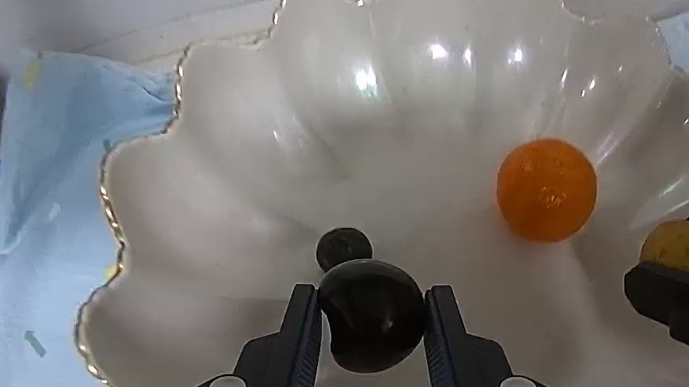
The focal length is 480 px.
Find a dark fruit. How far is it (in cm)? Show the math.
Location: (372, 321)
Edges: (362, 259), (387, 368)
Size in the image = sqrt((387 - 362)^2 + (368 - 259)^2) = 112 px
Actual size ≈ 2.8 cm
Distance from the camera = focal length * actual size / size in the image = 480 * 2.8 / 112 = 12.0 cm
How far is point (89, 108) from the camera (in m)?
0.213
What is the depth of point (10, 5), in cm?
17.6
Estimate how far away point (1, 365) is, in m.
0.161
